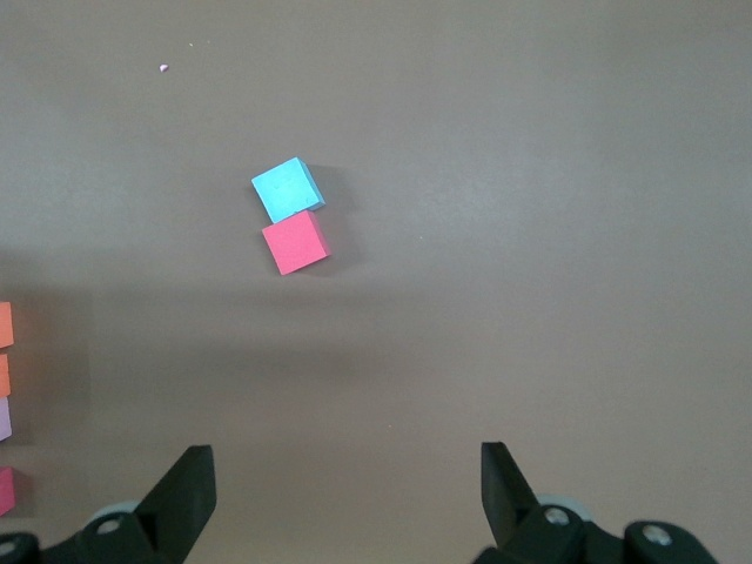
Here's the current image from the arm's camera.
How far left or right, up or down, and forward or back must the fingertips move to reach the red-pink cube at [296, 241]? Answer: The end effector reaches the red-pink cube at [296, 241] with its fingertips after moving 83 millimeters left, 66 millimeters up and 385 millimeters forward.
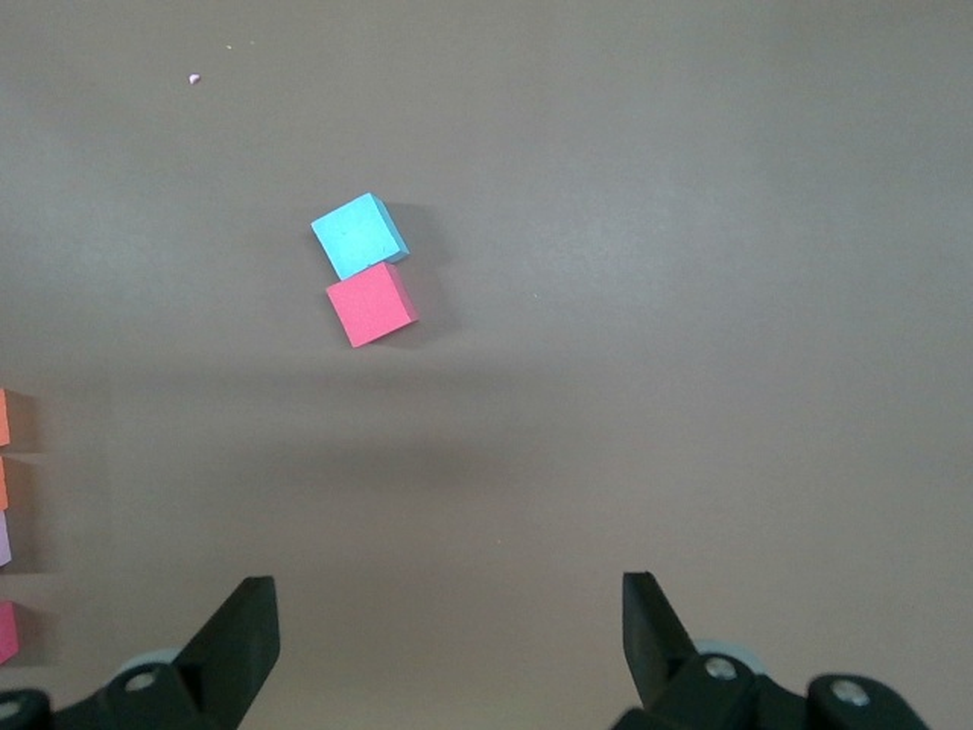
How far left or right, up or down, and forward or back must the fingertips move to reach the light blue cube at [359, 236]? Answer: The end effector reaches the light blue cube at [359, 236] with its fingertips after moving 102 millimeters left, 134 millimeters up and 381 millimeters forward.
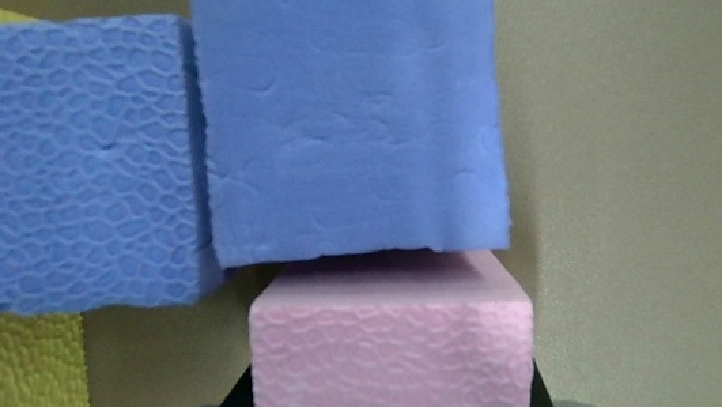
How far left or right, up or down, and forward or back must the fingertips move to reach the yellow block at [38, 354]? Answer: The end effector reaches the yellow block at [38, 354] with its fingertips after moving 101 millimeters left, 10 millimeters up and 13 millimeters back.
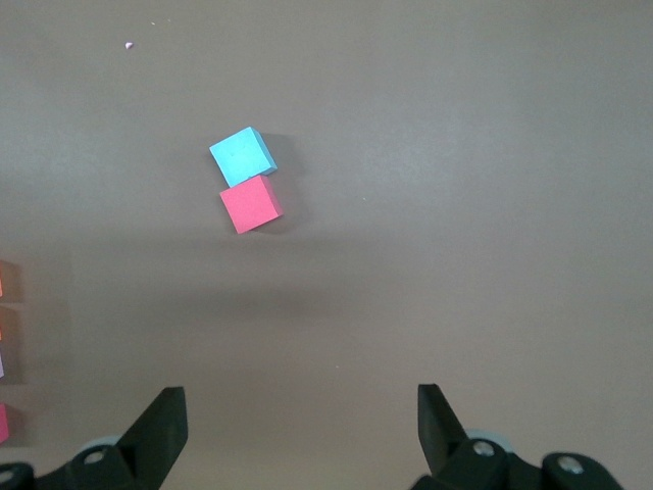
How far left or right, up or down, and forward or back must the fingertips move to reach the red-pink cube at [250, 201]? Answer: The end effector reaches the red-pink cube at [250, 201] with its fingertips after moving 88 millimeters left, 77 millimeters up and 365 millimeters forward.
